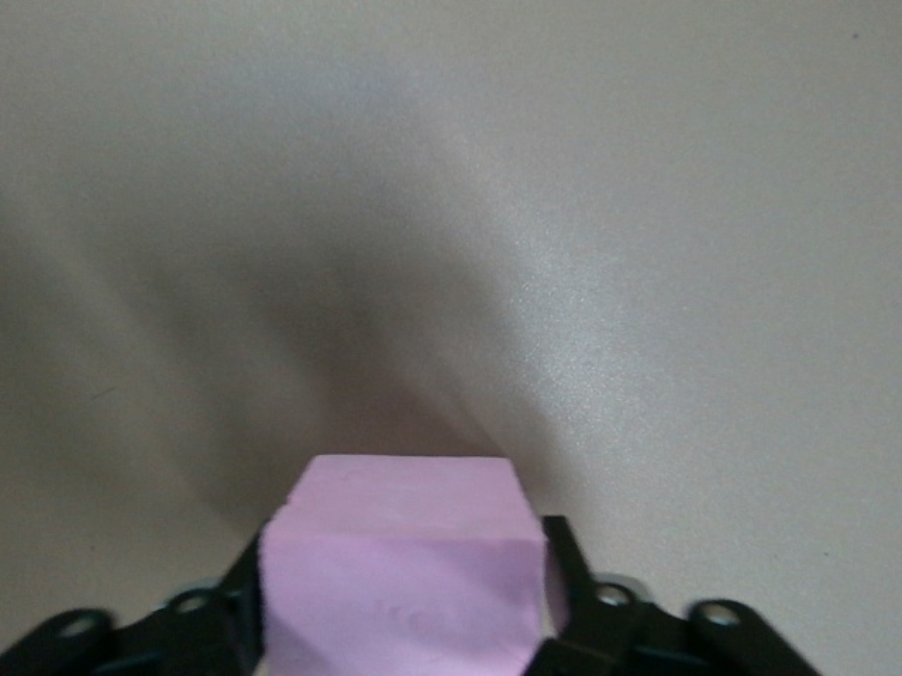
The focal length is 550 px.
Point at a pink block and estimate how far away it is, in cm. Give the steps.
Pixel: (402, 562)
Opposite edges: (261, 565), (541, 565)
Span in pixels = 541 - 261 = 280 px
Real span ≈ 6.0 cm
Depth = focal length * real span / span in pixels = 550 * 6.0 / 280 = 11.8 cm
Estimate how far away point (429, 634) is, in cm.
11.8
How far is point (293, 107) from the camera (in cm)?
16.3
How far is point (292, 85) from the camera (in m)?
0.163
